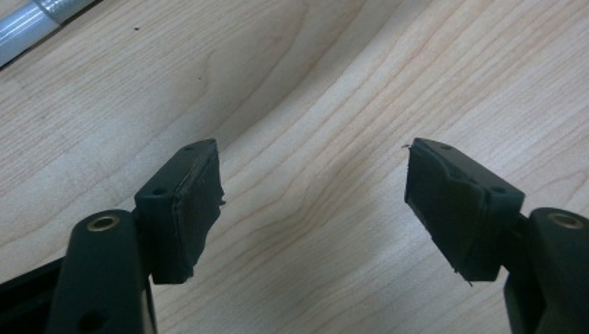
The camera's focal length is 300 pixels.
the point at (125, 202) depth ... 12.1 centimetres
the point at (429, 99) camera range ... 12.7 centimetres
the point at (517, 262) depth estimate ... 6.8 centimetres
